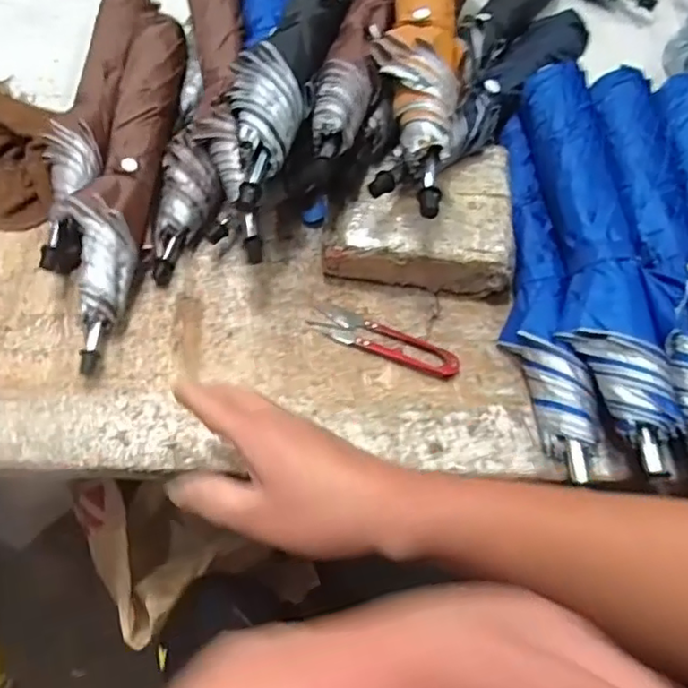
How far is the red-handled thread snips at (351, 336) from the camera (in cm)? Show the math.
Endpoints: (307, 320), (458, 373)
Actual span ≈ 12.2 cm
Span in pixels = √((458 − 307)² + (373 − 320)²) = 160 px
Focal length ≈ 620 px
Distance from the camera = focal length × actual span ÷ span in pixels = 620 × 12.2 ÷ 160 = 47.3 cm
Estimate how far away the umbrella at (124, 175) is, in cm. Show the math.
Endpoints: (174, 19), (82, 374)
Actual span ≈ 30.6 cm
Span in pixels = √((174 − 82)² + (374 − 19)²) = 367 px
Distance from the camera = focal length × actual span ÷ span in pixels = 620 × 30.6 ÷ 367 = 51.7 cm
